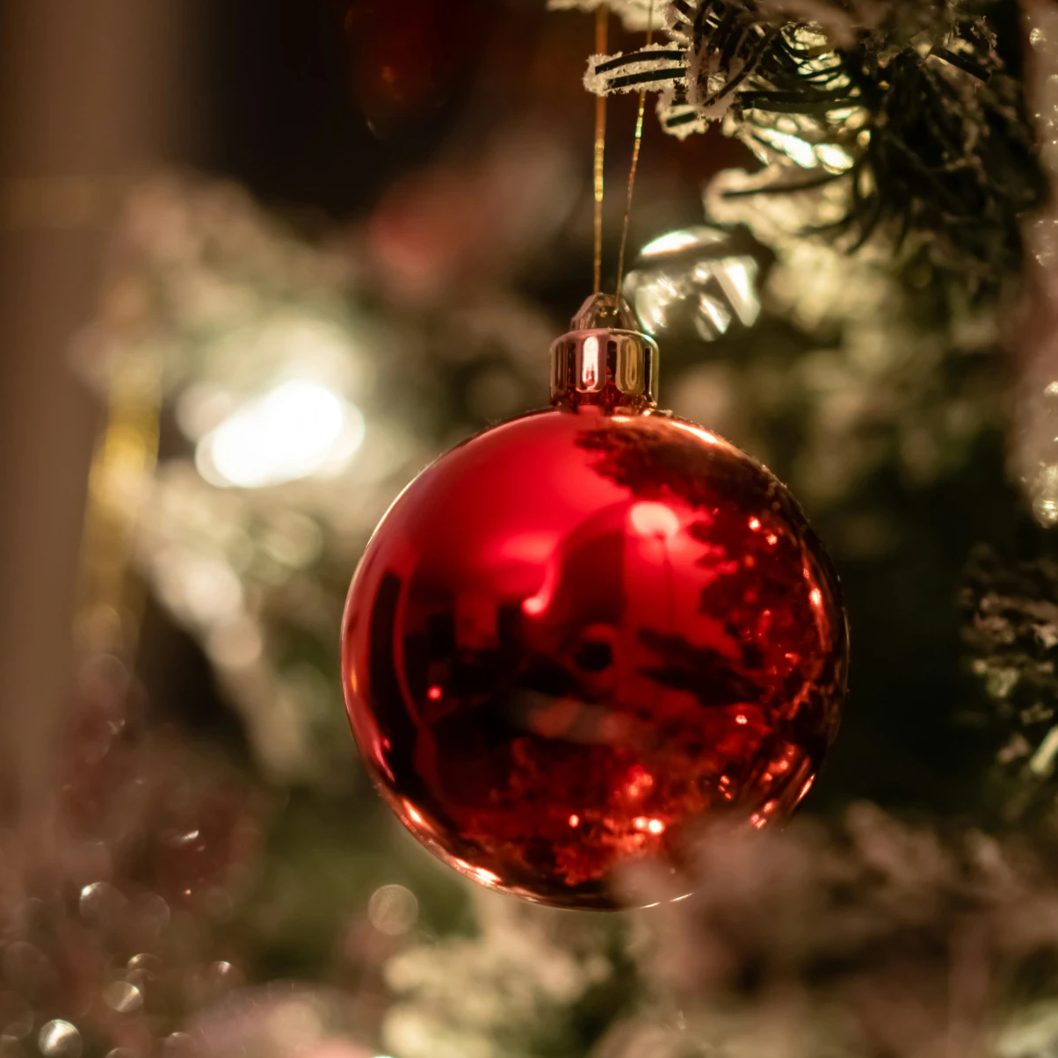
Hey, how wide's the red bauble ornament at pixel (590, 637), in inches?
2.4 inches.
